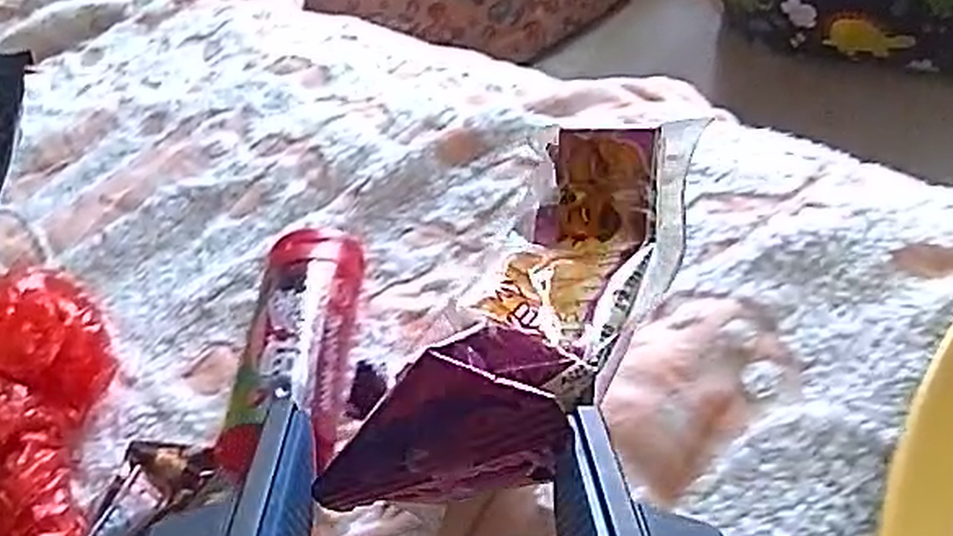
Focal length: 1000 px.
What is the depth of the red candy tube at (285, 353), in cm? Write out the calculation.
Real size: about 3.3 cm
Edges: (245, 344), (351, 370)
Size in pixels = sqrt((351 - 245)^2 + (370 - 344)^2) = 109 px
Depth = focal length * real size / size in pixels = 1000 * 3.3 / 109 = 30.3 cm
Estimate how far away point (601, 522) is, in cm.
9.7
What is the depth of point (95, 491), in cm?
30.8
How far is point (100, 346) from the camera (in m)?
0.332
